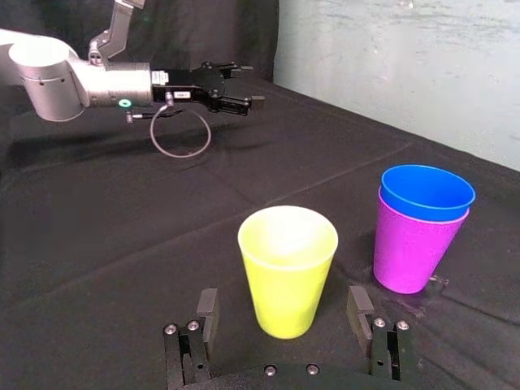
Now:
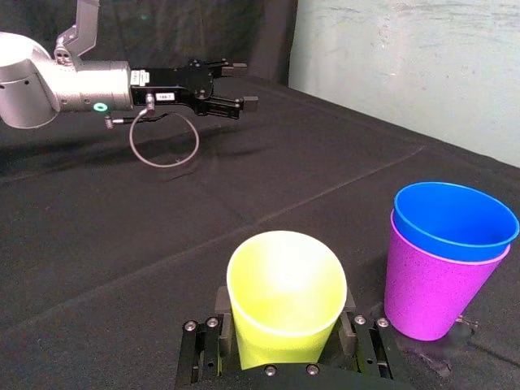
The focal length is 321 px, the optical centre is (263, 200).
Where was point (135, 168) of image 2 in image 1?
[152, 159]
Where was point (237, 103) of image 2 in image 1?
[246, 102]
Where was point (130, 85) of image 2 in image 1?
[152, 84]
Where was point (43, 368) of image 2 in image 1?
[96, 314]
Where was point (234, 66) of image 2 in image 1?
[242, 68]
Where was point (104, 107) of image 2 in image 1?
[128, 103]
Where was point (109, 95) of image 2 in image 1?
[133, 92]
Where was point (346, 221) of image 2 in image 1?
[342, 204]
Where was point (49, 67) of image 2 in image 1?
[82, 67]
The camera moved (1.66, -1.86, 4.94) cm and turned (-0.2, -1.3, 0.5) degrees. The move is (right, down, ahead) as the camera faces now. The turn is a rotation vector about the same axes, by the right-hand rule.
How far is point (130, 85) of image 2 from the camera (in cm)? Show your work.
Match in image 1: (152, 84)
Lens distortion: small
Corrected for the turn = (152, 84) rotated by (0.2, 1.3, -0.5) degrees = (159, 85)
Shift in x = 159 - 130 = 29 px
Pixels from centre = 159 - 263 = -104 px
Depth = (focal length * move right - pixels from centre * move ahead) / shift = (321 * 1.66 - (-104) * 4.94) / 29 = (532.86 - (-513.76)) / 29 = 1046.62 / 29 = 36.1 cm
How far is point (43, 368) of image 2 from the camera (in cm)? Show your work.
Match in image 1: (96, 314)
Lens distortion: small
Corrected for the turn = (96, 314) rotated by (0.2, 1.3, -0.5) degrees = (106, 313)
Shift in x = 106 - 43 = 63 px
Pixels from centre = 106 - 263 = -157 px
Depth = (focal length * move right - pixels from centre * move ahead) / shift = (321 * 1.66 - (-157) * 4.94) / 63 = (532.86 - (-775.58)) / 63 = 1308.44 / 63 = 20.8 cm
